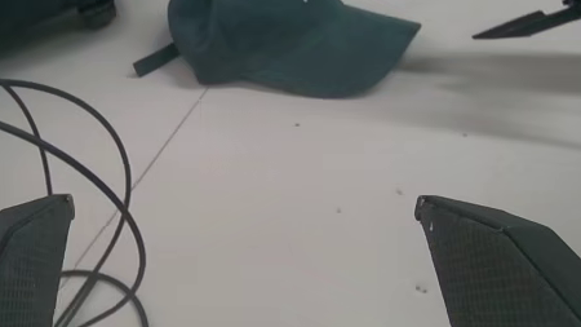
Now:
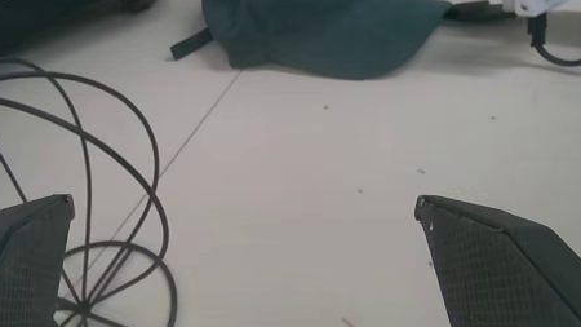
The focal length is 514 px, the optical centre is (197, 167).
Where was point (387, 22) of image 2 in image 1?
[355, 40]
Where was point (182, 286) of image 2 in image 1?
[154, 318]
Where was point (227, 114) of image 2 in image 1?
[195, 133]
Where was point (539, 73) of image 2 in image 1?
[503, 95]
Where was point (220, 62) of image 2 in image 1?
[186, 79]
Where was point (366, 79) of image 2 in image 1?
[336, 97]
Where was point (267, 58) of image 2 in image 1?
[235, 76]
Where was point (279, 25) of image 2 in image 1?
[247, 42]
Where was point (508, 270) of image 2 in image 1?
on the gripper
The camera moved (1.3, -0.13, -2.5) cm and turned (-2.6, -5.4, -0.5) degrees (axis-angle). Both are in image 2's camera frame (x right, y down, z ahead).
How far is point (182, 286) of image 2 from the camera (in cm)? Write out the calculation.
Match in image 1: (154, 318)
Lens distortion: small
Corrected for the turn = (154, 318) rotated by (2.6, 5.4, 0.5) degrees = (202, 292)
Shift in x = 202 - 182 = 20 px
Pixels from centre = 202 - 197 = 5 px
Depth = (focal length * move right - pixels from centre * move ahead) / shift = (514 * 1.3 - 5 * (-2.5)) / 20 = (668.2 - (-12.5)) / 20 = 680.7 / 20 = 34.0 cm
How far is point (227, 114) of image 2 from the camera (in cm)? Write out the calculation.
Match in image 1: (195, 133)
Lens distortion: small
Corrected for the turn = (195, 133) rotated by (2.6, 5.4, 0.5) degrees = (244, 109)
Shift in x = 244 - 227 = 17 px
Pixels from centre = 244 - 197 = 47 px
Depth = (focal length * move right - pixels from centre * move ahead) / shift = (514 * 1.3 - 47 * (-2.5)) / 17 = (668.2 - (-117.5)) / 17 = 785.7 / 17 = 46.2 cm
